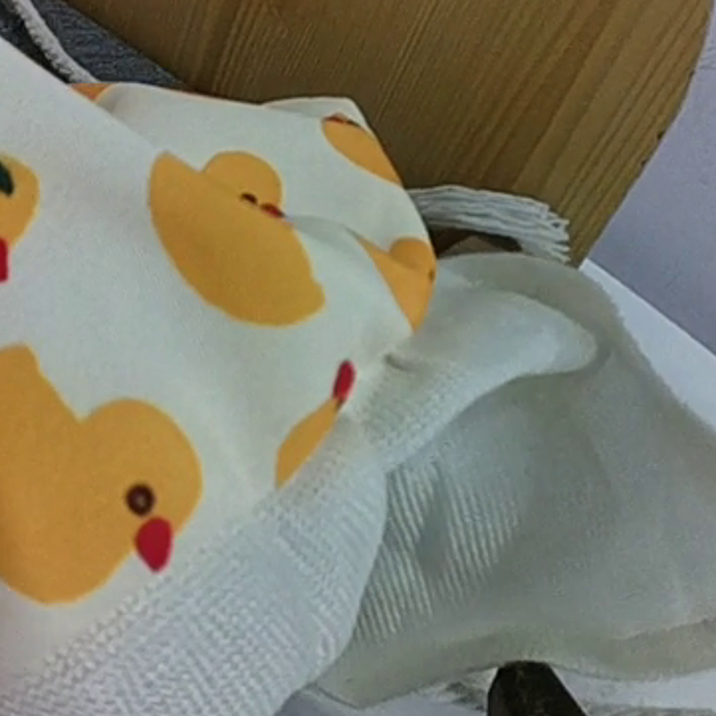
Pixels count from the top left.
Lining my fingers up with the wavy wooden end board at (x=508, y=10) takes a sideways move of 0.029 m to the right.
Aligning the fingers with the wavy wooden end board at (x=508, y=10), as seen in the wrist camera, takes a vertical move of 0.092 m up.
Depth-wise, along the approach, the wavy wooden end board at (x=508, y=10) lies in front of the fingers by 0.097 m.
